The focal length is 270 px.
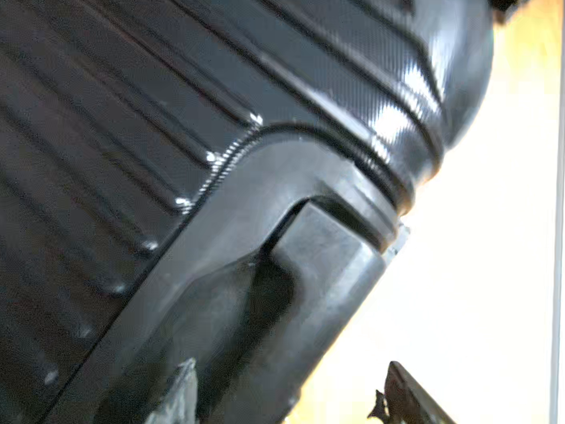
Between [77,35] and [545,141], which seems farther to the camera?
[545,141]

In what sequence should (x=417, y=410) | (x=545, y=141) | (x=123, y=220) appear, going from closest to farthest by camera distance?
(x=417, y=410) < (x=123, y=220) < (x=545, y=141)

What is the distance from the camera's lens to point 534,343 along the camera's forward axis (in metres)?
0.272

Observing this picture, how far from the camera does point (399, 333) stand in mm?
279

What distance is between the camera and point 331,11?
3.82 inches

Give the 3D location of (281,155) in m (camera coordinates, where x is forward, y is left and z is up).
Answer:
(0.096, 0.000, 0.019)

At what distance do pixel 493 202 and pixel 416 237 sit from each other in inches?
3.66

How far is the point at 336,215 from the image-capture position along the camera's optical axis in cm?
10.3

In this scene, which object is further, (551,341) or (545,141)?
(545,141)

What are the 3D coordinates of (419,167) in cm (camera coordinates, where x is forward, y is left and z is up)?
(10.7, -5.4, 1.6)

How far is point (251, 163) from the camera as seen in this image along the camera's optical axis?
0.095 metres

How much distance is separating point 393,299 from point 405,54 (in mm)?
246

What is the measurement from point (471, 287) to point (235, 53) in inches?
12.32

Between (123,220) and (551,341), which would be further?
(551,341)

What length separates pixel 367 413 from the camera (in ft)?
0.874

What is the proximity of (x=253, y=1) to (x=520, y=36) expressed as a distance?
1.294 feet

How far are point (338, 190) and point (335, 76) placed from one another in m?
0.038

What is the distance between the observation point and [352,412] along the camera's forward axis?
267 millimetres

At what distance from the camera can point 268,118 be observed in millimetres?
95

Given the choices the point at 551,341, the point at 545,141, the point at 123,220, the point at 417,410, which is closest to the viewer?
the point at 417,410

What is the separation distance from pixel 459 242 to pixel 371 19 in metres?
0.270

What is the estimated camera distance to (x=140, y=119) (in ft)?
0.314

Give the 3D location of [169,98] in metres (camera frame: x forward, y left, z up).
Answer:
(0.096, 0.040, 0.038)
